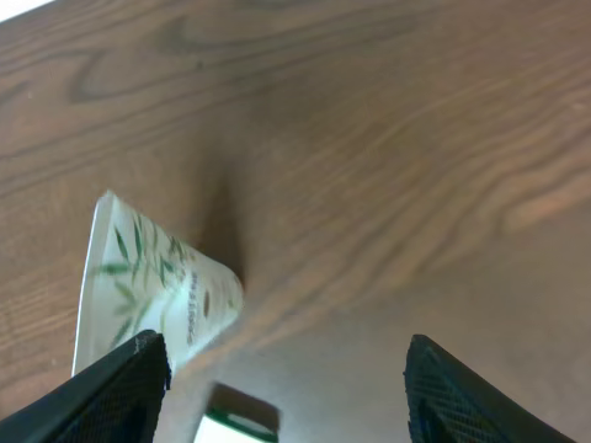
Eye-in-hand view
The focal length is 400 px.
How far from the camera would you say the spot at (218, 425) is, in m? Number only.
0.277

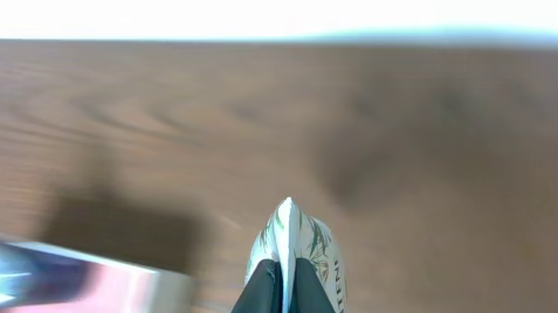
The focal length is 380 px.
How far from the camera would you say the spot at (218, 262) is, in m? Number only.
0.403

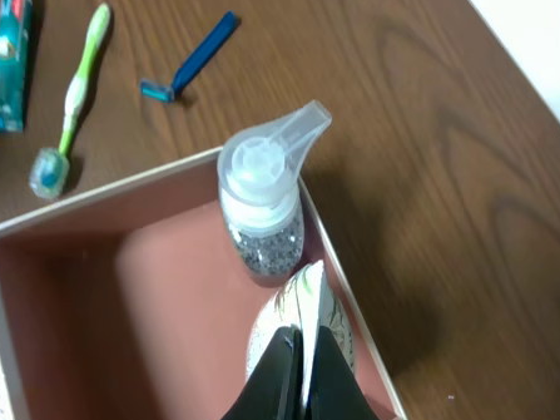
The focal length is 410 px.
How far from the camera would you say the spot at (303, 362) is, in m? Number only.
0.075

